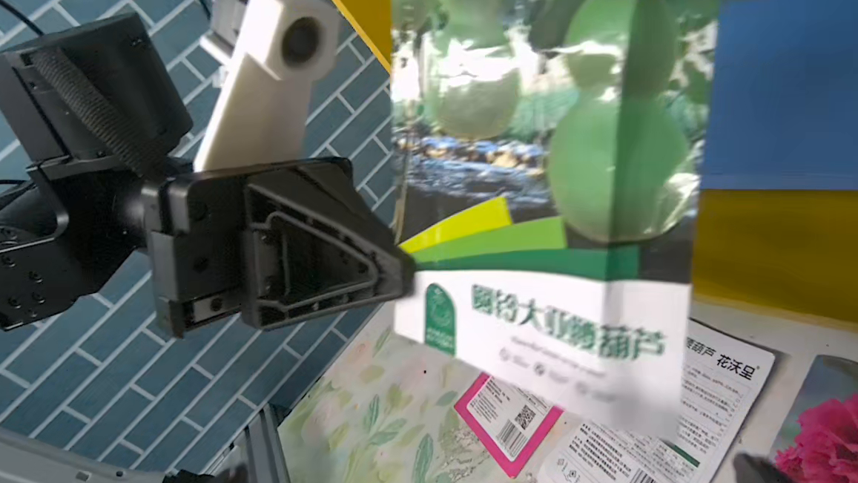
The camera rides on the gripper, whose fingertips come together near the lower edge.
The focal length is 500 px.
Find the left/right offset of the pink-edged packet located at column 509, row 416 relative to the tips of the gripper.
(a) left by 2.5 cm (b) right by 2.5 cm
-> (b) right by 2.5 cm
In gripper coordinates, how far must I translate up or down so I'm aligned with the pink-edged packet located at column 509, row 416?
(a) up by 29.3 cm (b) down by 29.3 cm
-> (b) down by 29.3 cm
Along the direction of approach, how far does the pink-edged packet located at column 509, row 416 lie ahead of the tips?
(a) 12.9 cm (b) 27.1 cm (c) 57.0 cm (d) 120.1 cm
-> (b) 27.1 cm
